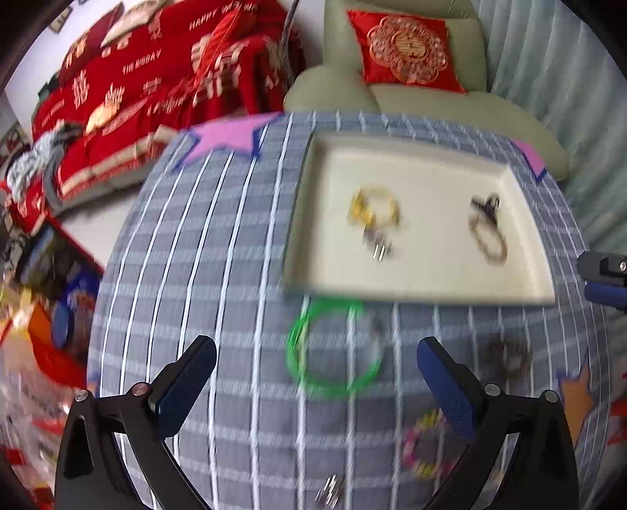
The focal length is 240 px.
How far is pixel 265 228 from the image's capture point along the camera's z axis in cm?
24.4

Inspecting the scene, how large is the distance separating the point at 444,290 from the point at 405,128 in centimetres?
27.3

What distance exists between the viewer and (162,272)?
0.23 metres

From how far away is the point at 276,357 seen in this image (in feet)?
0.61

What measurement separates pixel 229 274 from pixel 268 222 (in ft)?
0.22

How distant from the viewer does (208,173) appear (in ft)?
0.96

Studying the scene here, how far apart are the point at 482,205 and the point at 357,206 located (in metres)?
0.16

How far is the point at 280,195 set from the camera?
0.26 metres

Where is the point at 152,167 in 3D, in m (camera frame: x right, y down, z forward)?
(-0.725, -0.443, 0.818)

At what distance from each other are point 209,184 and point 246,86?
534 millimetres

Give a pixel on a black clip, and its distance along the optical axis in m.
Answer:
(486,204), 0.232 m

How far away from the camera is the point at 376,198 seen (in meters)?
0.25

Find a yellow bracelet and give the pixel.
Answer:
(374, 206)

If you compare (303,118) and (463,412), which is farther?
(303,118)

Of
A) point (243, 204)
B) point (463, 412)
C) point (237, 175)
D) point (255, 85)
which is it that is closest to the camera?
point (463, 412)

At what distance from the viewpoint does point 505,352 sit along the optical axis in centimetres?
17.0

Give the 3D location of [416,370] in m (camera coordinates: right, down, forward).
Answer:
(0.082, 0.084, 0.175)

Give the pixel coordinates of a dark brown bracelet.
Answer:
(508, 357)

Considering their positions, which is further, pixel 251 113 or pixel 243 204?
pixel 251 113

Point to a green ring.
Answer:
[331, 349]

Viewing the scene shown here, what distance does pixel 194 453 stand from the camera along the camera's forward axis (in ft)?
0.48

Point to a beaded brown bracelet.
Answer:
(490, 243)

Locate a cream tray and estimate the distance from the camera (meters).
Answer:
(521, 275), 0.202 meters
